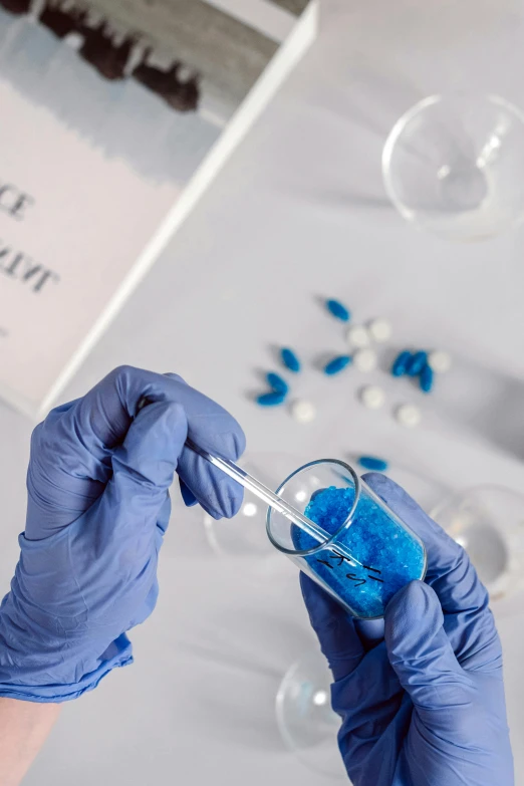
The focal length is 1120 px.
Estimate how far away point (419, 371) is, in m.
0.55
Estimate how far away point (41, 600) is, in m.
0.45
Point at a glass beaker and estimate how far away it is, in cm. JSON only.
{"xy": [350, 537], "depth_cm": 40.8}
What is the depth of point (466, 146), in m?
0.56
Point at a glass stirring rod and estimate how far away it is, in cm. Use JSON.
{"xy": [268, 497], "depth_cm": 41.4}
